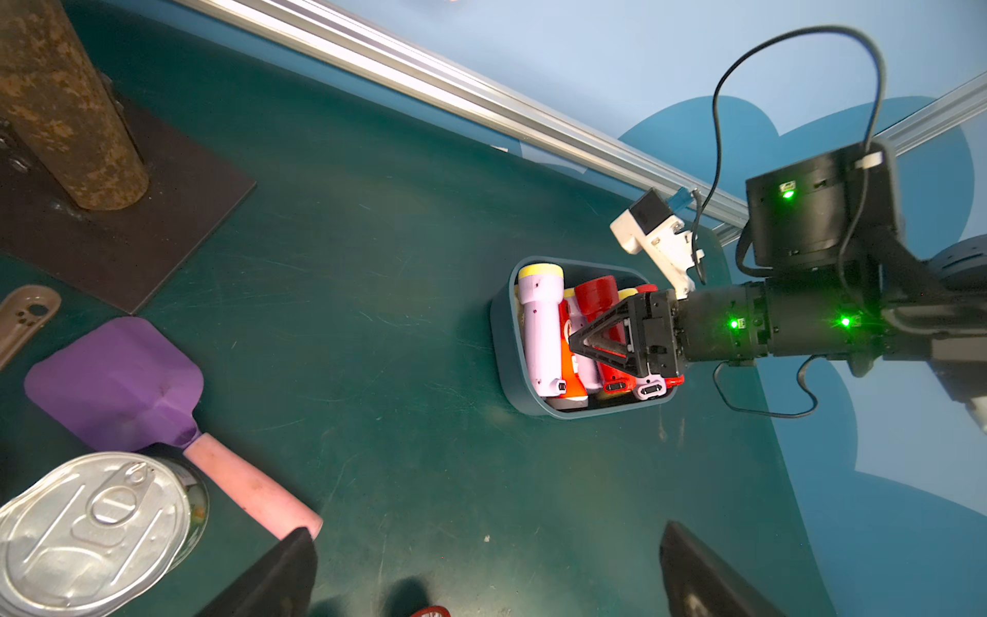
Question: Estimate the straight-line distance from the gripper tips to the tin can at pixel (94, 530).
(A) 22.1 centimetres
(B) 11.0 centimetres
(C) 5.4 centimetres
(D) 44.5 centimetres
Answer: (A) 22.1 centimetres

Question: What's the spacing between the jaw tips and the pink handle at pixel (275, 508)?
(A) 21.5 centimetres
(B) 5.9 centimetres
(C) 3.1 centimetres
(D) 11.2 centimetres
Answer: (A) 21.5 centimetres

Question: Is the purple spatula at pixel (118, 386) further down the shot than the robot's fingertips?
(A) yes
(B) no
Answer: (B) no

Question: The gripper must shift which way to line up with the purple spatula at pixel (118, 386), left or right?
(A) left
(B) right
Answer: (A) left

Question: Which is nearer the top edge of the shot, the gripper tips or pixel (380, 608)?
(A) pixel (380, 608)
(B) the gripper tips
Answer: (B) the gripper tips

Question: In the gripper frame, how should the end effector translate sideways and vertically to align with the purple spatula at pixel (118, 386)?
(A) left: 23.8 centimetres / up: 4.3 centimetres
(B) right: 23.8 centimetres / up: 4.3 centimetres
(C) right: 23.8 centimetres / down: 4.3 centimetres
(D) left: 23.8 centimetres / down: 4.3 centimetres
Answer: (D) left: 23.8 centimetres / down: 4.3 centimetres

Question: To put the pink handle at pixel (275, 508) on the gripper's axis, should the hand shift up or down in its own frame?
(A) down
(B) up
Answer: (A) down

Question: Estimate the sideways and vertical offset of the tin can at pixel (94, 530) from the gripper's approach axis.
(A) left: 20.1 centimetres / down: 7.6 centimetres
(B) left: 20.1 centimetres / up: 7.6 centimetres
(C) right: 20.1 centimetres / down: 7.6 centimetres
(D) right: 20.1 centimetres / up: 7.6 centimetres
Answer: (A) left: 20.1 centimetres / down: 7.6 centimetres

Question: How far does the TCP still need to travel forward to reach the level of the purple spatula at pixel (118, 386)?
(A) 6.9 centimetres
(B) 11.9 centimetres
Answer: (B) 11.9 centimetres

